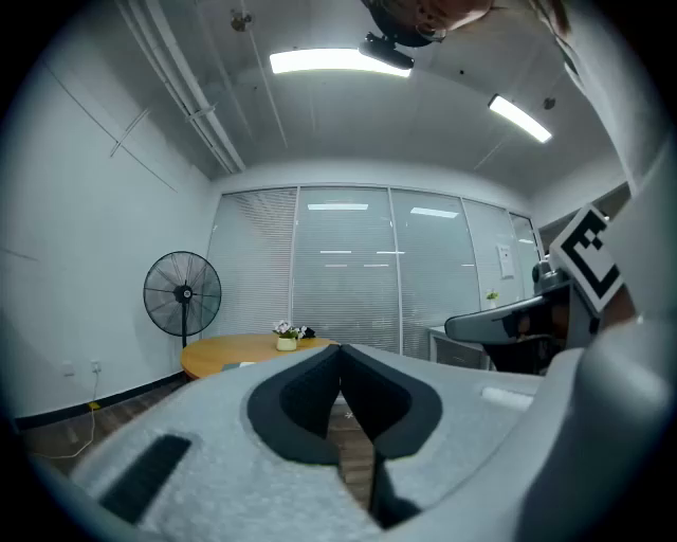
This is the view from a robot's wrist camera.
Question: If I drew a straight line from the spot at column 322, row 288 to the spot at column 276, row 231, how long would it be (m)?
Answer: ~0.77m.

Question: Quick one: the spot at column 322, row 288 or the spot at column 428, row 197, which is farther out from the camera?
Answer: The spot at column 428, row 197.

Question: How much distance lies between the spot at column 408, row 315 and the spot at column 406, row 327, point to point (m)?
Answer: ~0.12m.

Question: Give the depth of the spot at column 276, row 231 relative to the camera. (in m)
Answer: ~1.60m.

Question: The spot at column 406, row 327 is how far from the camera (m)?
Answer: ~1.44m.

